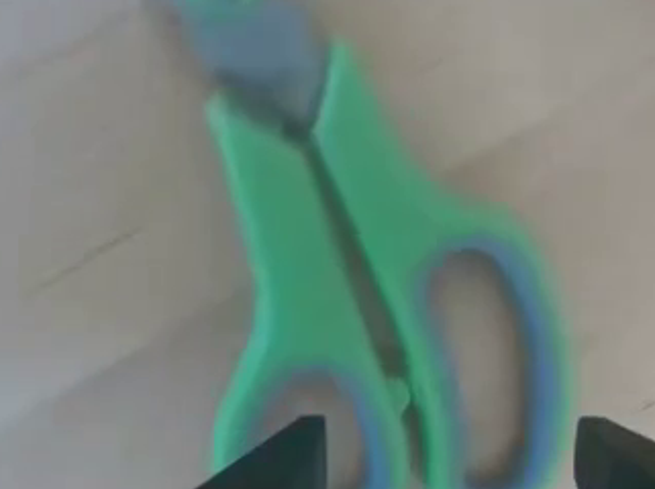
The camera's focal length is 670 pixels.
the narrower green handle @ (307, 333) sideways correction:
1 inch left
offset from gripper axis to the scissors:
1 inch left; 2 inches up
